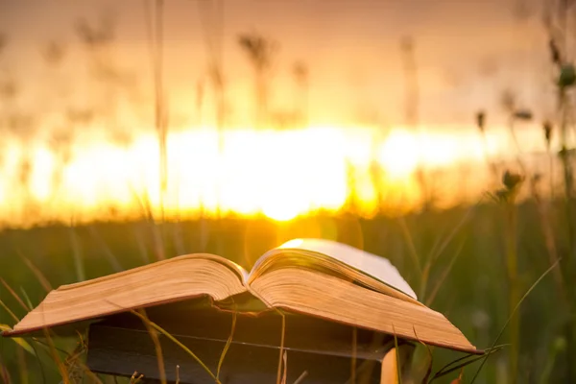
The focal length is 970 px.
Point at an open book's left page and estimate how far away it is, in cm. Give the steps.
Location: (137, 290)
Edge pixels: (9, 332), (241, 269)
Apparent size = sqrt((241 - 9)^2 + (332 - 269)^2) = 240 px
Physical size: about 13.5 cm
Depth = focal length * physical size / apparent size = 970 * 13.5 / 240 = 54.6 cm
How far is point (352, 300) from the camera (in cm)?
53.4
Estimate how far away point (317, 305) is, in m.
0.523
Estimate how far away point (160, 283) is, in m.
0.540
